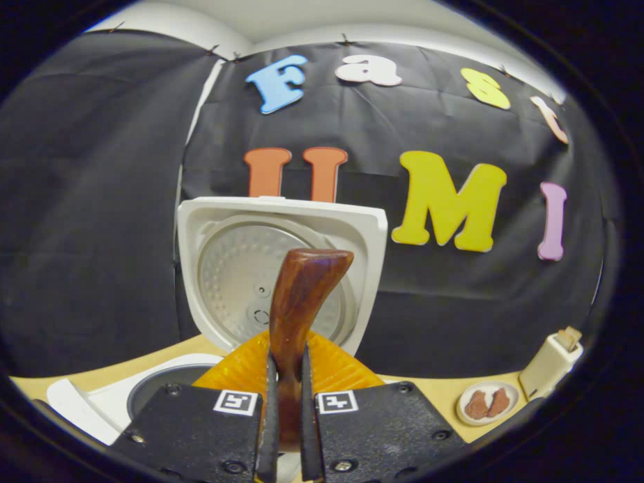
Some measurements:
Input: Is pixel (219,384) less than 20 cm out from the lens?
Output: yes
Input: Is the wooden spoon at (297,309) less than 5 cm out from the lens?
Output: no
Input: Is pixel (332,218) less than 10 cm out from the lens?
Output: no
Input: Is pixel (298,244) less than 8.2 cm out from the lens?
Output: no
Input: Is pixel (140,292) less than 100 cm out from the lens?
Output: yes
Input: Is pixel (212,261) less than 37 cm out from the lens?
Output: yes
